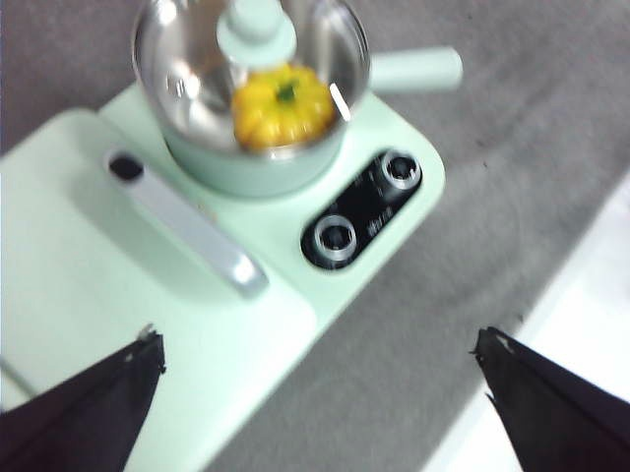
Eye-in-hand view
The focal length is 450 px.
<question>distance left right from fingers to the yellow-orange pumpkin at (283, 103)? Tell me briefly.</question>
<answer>Estimate: 1.2 inches to the left.</answer>
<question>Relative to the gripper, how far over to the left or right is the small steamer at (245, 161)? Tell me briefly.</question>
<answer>Estimate: 2.0 inches to the left.</answer>
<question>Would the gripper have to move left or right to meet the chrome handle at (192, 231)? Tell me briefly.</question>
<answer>My answer: left.</answer>
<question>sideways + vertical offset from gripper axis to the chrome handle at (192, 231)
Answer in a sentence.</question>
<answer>Move 3.3 inches to the left and 1.0 inches down.</answer>
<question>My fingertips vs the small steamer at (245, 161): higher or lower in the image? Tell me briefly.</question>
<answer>The fingertips are lower in the image.</answer>
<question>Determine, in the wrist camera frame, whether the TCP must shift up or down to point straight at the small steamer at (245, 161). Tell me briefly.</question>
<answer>Up, in its own frame.</answer>
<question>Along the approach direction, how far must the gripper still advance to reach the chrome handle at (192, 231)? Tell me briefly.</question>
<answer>About 6.4 inches, forward only.</answer>
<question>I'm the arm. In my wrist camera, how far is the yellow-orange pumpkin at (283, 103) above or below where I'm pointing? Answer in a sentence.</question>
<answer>Moving 1.9 inches up aligns it.</answer>
